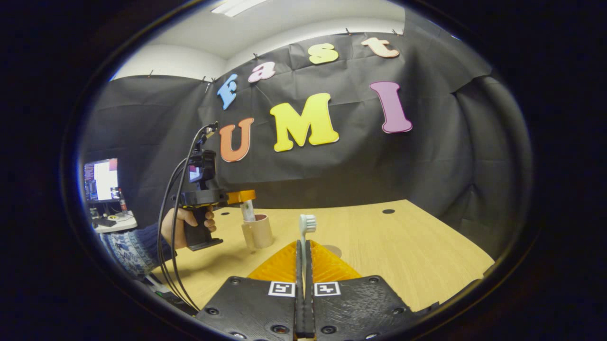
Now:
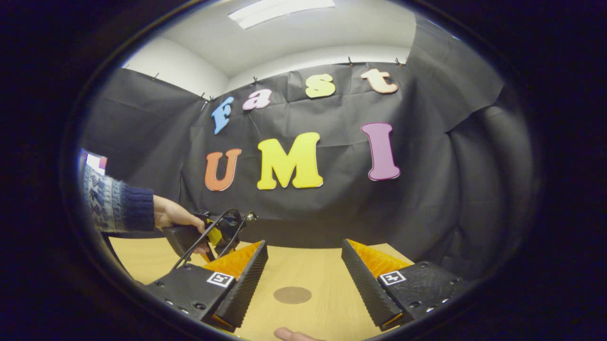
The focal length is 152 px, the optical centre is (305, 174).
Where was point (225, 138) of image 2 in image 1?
[235, 111]
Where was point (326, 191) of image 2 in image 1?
[342, 146]
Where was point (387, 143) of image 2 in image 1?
[396, 99]
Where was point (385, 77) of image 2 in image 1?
[385, 44]
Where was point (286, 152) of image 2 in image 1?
[299, 113]
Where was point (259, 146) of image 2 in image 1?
[271, 111]
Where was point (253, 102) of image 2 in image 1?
[258, 74]
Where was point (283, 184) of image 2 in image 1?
[300, 143]
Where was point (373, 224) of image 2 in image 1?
[391, 177]
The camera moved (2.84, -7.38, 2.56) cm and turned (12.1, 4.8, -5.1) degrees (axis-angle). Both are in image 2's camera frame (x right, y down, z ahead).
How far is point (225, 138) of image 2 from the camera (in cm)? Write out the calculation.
Same point in image 1: (235, 111)
Lens distortion: too large to triangulate
Depth by eye ~ 98.6 cm
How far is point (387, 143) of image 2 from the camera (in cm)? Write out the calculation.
Same point in image 1: (396, 99)
Lens distortion: too large to triangulate
Depth by eye ~ 59.2 cm
